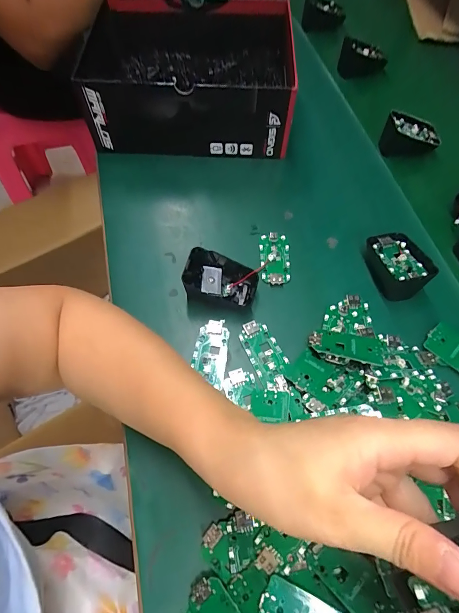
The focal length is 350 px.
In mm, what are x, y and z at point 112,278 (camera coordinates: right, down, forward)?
(-131, -31, 394)

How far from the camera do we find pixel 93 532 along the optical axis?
31.6cm

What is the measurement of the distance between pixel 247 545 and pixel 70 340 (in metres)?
0.19

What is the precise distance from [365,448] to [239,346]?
0.18 metres

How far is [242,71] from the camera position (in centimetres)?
49.8

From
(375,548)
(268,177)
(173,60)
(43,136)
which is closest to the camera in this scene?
(375,548)

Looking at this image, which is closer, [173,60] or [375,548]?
[375,548]

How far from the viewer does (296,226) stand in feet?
1.30

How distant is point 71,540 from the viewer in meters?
0.31

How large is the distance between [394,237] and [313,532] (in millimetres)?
305

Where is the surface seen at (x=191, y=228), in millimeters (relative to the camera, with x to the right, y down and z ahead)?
(-43, -88, 396)

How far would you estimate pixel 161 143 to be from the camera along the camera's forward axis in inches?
17.33

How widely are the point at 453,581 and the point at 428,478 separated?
2.01 inches

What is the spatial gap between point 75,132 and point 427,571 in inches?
41.91

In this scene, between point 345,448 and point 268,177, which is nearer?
point 345,448

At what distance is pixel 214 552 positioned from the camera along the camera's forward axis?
251 mm

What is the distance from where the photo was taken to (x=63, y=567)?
0.28 m

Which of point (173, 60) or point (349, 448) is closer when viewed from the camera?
point (349, 448)

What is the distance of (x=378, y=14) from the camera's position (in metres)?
0.73

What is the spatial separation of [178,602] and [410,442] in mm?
201

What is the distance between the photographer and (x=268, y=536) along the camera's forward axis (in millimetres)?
247

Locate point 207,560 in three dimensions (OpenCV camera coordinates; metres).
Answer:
(-0.016, 0.180, 0.249)

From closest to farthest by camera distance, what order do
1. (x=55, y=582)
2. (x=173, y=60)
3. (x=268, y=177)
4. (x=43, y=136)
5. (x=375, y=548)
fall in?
(x=375, y=548) < (x=55, y=582) < (x=268, y=177) < (x=173, y=60) < (x=43, y=136)
